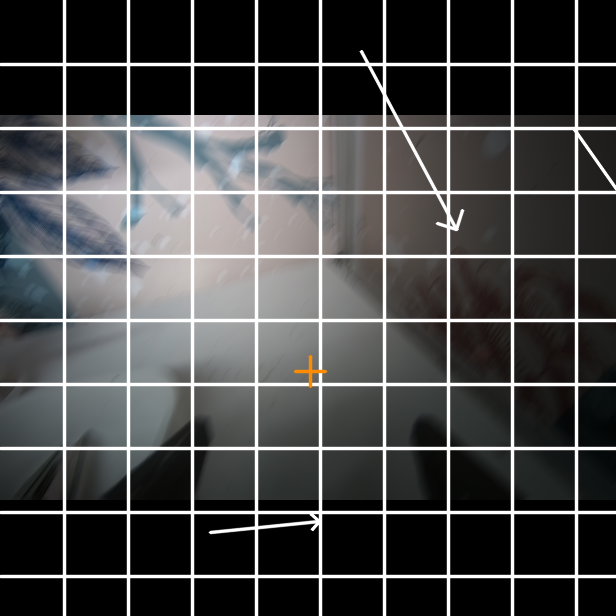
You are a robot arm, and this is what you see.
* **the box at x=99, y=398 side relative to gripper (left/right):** Left
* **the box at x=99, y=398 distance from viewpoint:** 216 millimeters
